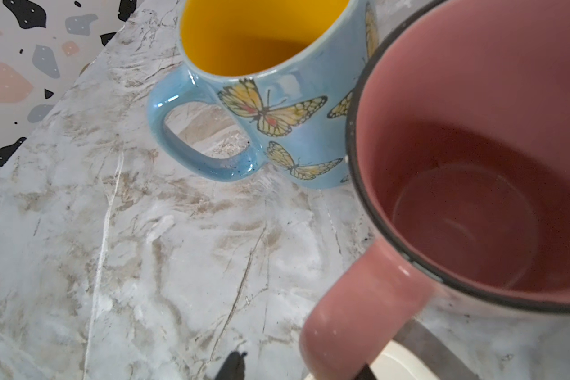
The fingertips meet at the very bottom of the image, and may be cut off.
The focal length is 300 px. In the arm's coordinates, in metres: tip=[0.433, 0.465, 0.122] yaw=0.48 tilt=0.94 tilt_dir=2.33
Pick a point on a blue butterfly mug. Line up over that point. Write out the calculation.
Blue butterfly mug: pixel (278, 36)
Spot straight below the gripper: (348, 352)
Error right in the picture ≈ -0.013 m
Error up in the picture ≈ 0.157 m
Picture right, in the arm's axes = (cos(yaw), sin(yaw)) = (cos(0.48), sin(0.48)) = (0.887, 0.462)
Picture up, in the arm's axes = (-sin(yaw), cos(yaw)) = (-0.462, 0.887)
Move = error right · picture right + error up · picture up = -0.013 · (0.887, 0.462) + 0.157 · (-0.462, 0.887) = (-0.084, 0.133) m
Goal = tip + move = (0.433, 0.465) + (-0.084, 0.133) = (0.349, 0.598) m
Length of the move = √((-0.084)² + 0.133²) = 0.157 m
Lined up already (within 0.02 m)? 0.157 ≥ 0.02, so no
